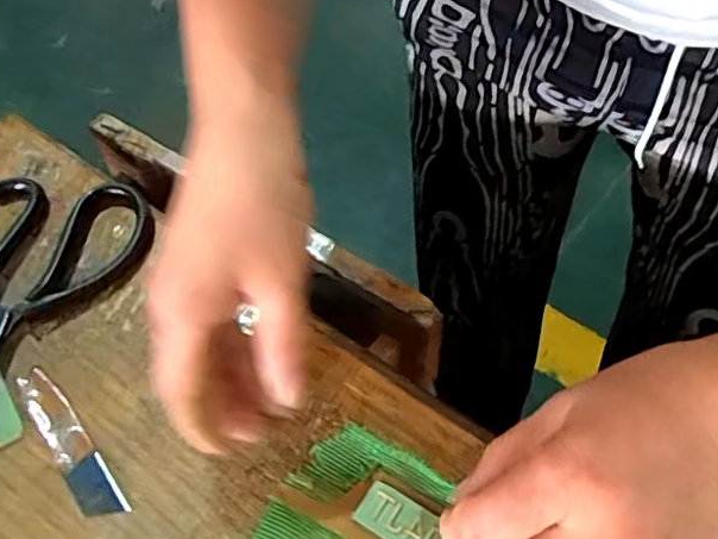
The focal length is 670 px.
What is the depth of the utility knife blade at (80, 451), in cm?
32.6
